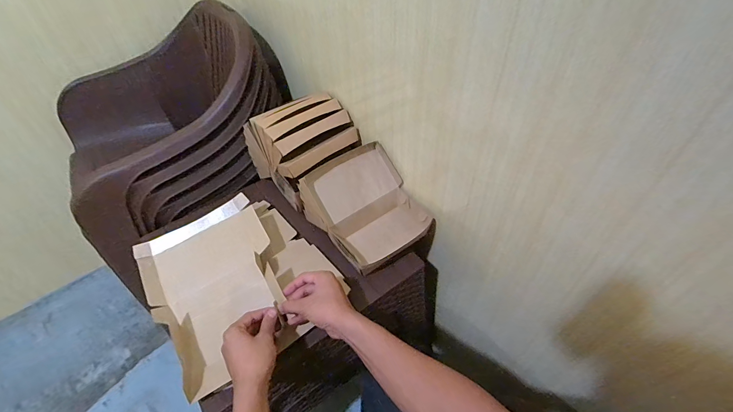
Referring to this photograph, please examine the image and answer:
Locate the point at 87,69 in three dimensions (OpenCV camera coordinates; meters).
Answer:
(-0.876, -0.429, 1.086)

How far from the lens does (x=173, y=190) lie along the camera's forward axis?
0.813 meters

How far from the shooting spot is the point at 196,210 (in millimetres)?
855

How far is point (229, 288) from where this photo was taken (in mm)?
634

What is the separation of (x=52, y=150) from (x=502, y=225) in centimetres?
138.0

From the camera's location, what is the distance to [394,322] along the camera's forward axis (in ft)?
2.250

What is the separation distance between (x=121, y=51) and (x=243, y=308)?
1.029 meters

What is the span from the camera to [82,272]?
56.10 inches

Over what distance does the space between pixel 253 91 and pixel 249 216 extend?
0.327 m

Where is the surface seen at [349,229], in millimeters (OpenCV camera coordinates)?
(-38, 50, 752)

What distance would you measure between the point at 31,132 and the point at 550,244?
1448mm

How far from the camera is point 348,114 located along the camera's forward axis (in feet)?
2.524

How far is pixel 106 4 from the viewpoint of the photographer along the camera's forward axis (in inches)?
41.42

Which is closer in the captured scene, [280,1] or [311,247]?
[311,247]

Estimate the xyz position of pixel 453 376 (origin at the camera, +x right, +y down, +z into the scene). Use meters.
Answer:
(0.113, 0.223, 0.452)

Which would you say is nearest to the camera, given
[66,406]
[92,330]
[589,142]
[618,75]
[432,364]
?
[618,75]

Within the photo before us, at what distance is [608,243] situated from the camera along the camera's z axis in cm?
42.2

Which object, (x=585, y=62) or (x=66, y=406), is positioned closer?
(x=585, y=62)

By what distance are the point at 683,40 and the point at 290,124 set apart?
0.596 meters

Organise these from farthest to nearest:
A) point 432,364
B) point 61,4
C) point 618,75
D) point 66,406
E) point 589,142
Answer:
point 66,406
point 61,4
point 432,364
point 589,142
point 618,75

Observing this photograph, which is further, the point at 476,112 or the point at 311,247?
the point at 311,247

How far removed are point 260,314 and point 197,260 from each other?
20.4 cm

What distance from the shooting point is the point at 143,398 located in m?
1.086
